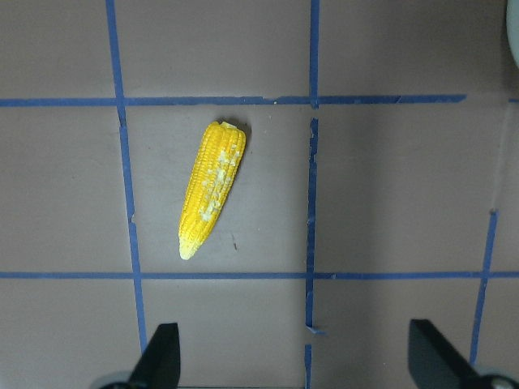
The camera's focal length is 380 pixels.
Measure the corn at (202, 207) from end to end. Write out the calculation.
Physical size ~ 18.7 cm
Opposite edges: (186, 259), (229, 124)
Size in pixels = sqrt((229 - 186)**2 + (259 - 124)**2) = 142 px
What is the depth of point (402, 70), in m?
0.45
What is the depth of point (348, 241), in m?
0.52
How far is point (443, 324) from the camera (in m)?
0.55
